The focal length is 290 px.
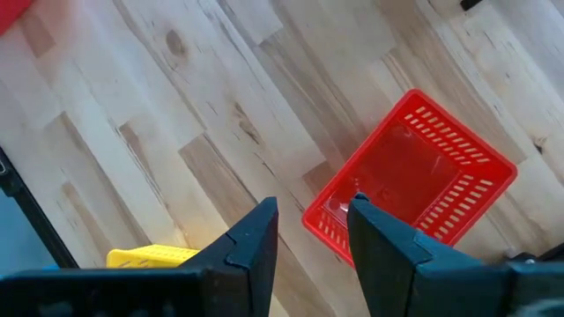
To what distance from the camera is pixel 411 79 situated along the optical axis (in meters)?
0.30

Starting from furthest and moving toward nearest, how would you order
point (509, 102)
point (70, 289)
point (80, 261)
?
1. point (80, 261)
2. point (509, 102)
3. point (70, 289)

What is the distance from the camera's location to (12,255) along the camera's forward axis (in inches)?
13.52

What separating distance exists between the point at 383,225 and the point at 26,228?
0.44 metres

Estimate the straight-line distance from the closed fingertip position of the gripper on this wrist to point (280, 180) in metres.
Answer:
0.20

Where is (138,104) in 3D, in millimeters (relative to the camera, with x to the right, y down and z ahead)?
(-169, -63, 326)

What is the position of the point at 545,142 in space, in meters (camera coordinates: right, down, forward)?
(0.262, -0.018, 0.287)

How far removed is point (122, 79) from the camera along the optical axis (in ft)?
1.07

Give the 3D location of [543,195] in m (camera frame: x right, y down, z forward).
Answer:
(0.261, 0.036, 0.288)

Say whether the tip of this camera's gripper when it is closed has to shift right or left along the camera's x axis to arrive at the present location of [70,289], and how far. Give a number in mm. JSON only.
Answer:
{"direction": "left", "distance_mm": 37}

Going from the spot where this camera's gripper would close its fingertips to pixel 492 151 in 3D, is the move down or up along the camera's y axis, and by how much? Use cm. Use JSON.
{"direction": "up", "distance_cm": 2.5}

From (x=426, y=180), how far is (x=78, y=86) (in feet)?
1.33

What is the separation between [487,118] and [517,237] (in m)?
0.13

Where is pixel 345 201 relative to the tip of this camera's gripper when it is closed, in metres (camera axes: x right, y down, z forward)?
(0.052, 0.026, 0.197)

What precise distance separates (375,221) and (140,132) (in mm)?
316

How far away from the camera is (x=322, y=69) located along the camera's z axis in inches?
12.03

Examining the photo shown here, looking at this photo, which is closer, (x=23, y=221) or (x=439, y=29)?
(x=439, y=29)

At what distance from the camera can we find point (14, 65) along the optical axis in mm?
341

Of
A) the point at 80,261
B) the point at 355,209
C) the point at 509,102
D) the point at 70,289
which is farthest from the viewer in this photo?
the point at 80,261

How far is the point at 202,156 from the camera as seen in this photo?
32.1 cm

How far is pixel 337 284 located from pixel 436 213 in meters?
0.13

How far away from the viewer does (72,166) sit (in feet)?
1.11

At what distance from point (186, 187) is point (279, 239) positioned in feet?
0.40

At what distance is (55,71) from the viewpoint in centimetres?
33.6

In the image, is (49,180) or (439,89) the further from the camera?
(49,180)

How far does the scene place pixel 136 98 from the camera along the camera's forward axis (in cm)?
32.6

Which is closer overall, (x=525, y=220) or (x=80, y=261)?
(x=525, y=220)
